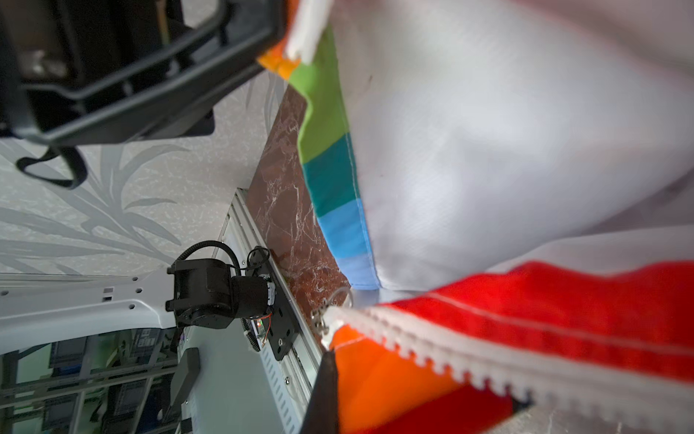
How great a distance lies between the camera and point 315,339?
33.6cm

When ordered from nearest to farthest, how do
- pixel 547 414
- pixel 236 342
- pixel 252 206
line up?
pixel 547 414 < pixel 236 342 < pixel 252 206

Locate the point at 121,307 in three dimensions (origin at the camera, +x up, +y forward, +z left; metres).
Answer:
(-0.100, 0.280, 0.267)

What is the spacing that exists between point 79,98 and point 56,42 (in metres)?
0.02

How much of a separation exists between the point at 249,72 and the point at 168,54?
0.02 m

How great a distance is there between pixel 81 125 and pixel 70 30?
2.3 cm

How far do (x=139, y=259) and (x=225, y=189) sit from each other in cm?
27.1

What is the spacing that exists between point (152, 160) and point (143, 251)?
23.2 centimetres

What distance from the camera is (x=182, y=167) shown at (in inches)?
21.91

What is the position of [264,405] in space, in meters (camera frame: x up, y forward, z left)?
(-0.286, 0.393, 0.134)

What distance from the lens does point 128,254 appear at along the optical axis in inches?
23.16

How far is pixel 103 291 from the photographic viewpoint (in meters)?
0.28

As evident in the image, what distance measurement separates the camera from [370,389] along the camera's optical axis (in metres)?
0.07

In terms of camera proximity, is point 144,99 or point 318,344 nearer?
point 144,99

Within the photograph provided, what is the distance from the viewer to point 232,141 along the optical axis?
1.919 ft

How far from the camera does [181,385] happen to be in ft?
2.04

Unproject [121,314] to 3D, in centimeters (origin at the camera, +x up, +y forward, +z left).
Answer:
(-10.8, 28.0, 26.7)

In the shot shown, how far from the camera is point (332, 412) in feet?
0.21

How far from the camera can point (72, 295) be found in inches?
10.31

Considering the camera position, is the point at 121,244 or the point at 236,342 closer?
the point at 236,342

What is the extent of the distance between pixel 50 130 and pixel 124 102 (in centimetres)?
2.5

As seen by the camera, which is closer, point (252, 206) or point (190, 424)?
point (252, 206)

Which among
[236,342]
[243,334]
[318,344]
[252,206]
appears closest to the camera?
[318,344]
